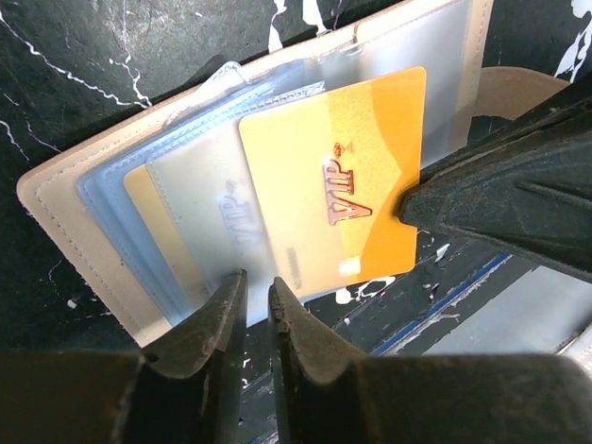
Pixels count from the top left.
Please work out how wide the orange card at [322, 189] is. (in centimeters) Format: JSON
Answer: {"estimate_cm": 5.4}
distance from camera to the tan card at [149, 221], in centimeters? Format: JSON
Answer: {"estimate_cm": 11.8}
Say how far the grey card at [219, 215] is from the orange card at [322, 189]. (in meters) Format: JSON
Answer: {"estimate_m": 0.035}
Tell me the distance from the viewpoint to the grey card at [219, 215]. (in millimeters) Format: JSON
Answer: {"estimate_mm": 128}
